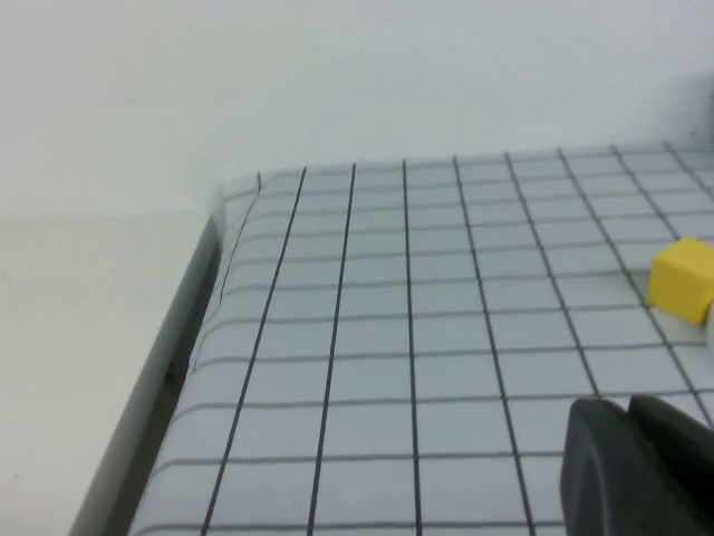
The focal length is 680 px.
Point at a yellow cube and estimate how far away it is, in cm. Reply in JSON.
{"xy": [683, 268], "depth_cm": 39.2}
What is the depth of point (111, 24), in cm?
57.7
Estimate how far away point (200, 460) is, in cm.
33.7
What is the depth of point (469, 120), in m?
0.629
